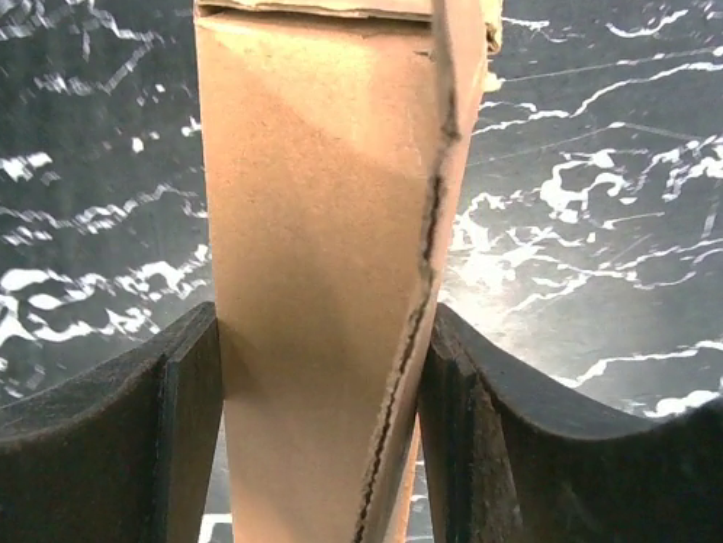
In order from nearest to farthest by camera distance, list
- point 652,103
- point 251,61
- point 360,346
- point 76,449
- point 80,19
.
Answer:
point 76,449 < point 251,61 < point 360,346 < point 652,103 < point 80,19

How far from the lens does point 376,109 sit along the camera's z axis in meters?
0.091

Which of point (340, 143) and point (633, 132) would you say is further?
point (633, 132)

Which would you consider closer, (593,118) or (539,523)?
(539,523)

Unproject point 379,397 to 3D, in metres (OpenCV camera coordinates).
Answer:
(0.004, 0.026, 0.120)

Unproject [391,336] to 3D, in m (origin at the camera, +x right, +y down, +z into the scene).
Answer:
(0.006, 0.012, 0.112)

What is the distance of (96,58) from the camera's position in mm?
315

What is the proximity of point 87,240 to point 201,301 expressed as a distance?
7.3cm

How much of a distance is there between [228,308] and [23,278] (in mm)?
246

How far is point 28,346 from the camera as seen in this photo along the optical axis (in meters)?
0.310

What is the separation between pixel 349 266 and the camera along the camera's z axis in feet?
0.353

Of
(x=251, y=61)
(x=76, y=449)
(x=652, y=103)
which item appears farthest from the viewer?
(x=652, y=103)

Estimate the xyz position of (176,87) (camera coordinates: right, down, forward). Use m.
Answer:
(-0.103, -0.102, 0.311)

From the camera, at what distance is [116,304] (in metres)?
0.307

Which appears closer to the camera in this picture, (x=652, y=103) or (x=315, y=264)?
(x=315, y=264)

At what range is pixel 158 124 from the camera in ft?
1.018

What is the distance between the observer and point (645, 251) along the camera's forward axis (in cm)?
28.7

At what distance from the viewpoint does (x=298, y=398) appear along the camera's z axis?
0.421ft

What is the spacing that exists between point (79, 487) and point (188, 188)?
0.262 metres

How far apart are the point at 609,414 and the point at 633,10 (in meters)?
0.290

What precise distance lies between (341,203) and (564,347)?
0.220 m

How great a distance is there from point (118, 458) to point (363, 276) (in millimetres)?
52

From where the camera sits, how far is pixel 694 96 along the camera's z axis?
289 millimetres
